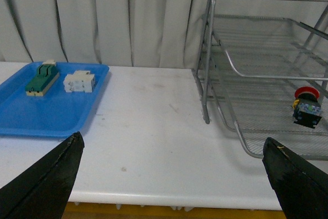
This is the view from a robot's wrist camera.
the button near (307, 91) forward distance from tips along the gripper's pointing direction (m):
0.272
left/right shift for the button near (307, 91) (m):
right by 0.282
